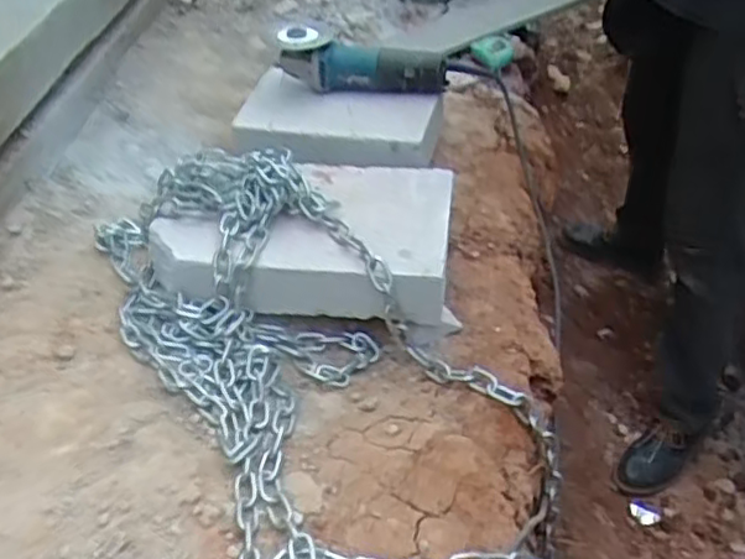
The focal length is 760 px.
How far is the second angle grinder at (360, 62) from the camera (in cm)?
115.8
